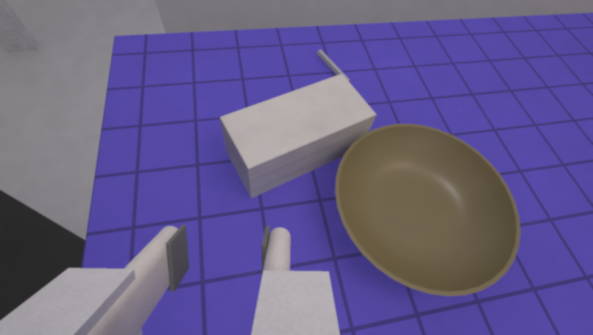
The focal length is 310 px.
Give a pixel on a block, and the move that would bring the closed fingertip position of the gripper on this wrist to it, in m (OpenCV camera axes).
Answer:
(294, 132), offset (0.025, -0.058, 0.126)

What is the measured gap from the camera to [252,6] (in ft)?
2.300

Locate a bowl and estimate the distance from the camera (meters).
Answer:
(427,209), 0.275 meters

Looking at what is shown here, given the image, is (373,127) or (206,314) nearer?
(206,314)

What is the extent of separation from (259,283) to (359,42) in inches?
12.12

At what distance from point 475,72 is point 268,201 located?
0.304 meters

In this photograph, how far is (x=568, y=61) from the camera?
15.97 inches

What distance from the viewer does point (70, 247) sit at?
793 millimetres

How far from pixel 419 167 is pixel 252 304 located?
192mm

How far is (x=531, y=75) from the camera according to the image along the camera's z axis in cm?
38.5

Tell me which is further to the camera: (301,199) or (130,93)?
(130,93)

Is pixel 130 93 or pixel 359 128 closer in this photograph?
pixel 359 128

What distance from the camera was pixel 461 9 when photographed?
2.682 feet

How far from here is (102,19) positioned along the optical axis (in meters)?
1.627

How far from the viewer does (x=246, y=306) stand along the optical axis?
227mm

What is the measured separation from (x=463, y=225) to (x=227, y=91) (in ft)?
0.860

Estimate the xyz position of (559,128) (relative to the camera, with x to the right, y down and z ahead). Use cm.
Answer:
(29.1, -4.4, 34.3)

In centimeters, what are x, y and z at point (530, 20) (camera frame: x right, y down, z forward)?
(33.6, -21.2, 44.6)

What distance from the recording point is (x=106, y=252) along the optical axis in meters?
0.237
